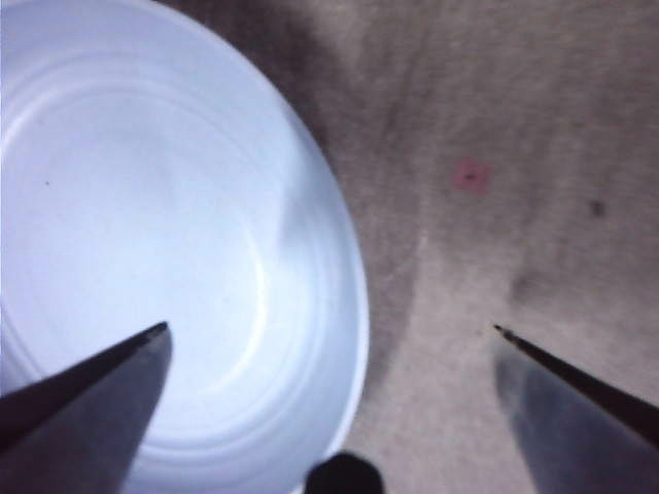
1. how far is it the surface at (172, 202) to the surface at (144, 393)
8.7 centimetres
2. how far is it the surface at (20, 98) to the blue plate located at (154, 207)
7.3 centimetres
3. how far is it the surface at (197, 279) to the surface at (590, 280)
14.1 centimetres
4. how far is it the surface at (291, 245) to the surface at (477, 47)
8.9 centimetres
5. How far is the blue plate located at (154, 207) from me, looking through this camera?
18.3 centimetres
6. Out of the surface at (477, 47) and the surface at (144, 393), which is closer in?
The surface at (144, 393)
